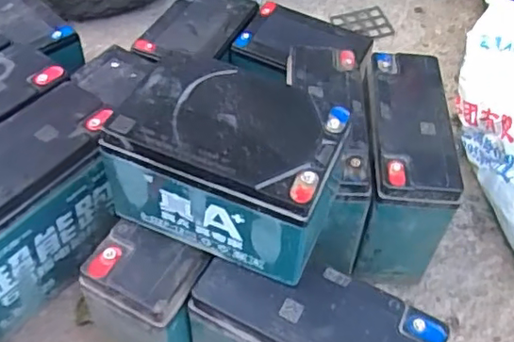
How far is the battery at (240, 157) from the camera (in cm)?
43.4
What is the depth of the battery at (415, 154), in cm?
61.4
